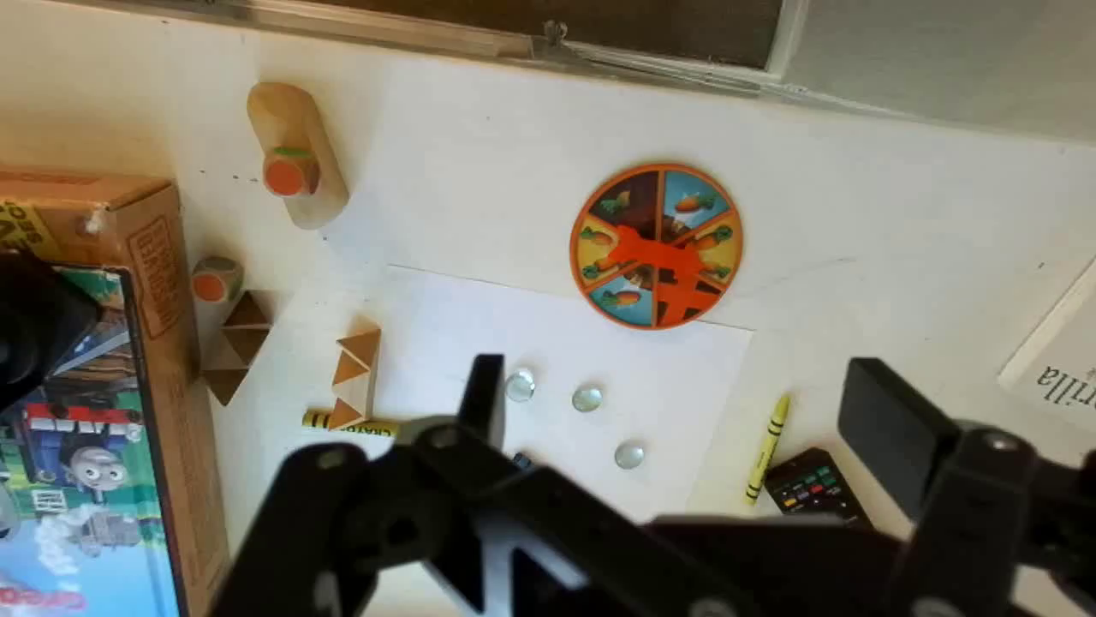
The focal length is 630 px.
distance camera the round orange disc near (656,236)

about 13.5 inches

